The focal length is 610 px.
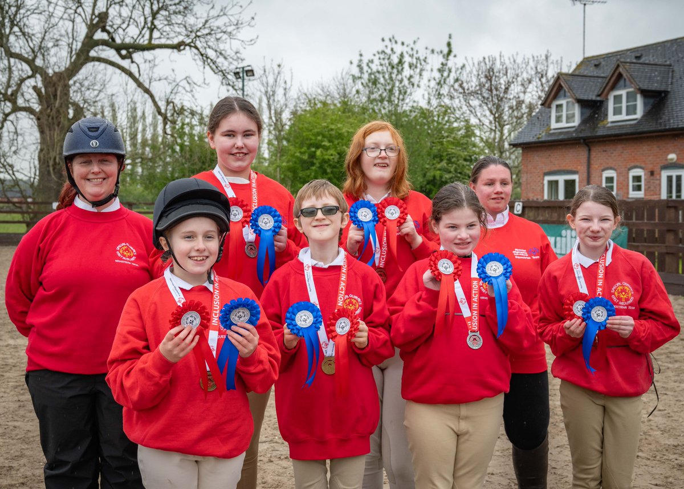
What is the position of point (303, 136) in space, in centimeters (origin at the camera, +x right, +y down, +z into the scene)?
(-133, -372, 2116)

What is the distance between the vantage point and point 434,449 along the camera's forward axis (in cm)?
293

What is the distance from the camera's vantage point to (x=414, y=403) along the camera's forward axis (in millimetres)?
3039

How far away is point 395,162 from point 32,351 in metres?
2.17

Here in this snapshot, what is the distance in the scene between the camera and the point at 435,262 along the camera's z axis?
285cm

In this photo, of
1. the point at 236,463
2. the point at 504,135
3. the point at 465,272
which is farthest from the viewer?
the point at 504,135

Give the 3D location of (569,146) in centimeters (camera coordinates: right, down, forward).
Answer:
(965, -413, 2594)

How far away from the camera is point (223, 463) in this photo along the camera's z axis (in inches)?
100

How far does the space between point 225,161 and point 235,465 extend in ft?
5.31

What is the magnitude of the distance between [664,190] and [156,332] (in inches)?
954

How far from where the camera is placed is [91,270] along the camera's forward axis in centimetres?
291

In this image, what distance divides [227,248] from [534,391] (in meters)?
1.89

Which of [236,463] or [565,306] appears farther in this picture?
[565,306]

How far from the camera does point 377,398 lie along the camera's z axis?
3080mm

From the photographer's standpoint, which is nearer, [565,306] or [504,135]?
[565,306]

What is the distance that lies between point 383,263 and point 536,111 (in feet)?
101

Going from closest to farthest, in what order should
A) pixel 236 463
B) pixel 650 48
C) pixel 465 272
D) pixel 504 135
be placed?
pixel 236 463, pixel 465 272, pixel 650 48, pixel 504 135

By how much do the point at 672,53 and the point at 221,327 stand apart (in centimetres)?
2822

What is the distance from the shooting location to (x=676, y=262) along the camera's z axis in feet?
41.0

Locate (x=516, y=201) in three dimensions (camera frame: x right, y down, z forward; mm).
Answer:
(4439, -1104, 15602)

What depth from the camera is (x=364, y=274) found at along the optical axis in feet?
10.2

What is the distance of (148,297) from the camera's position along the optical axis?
2.57 metres

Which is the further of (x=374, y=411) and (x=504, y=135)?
(x=504, y=135)
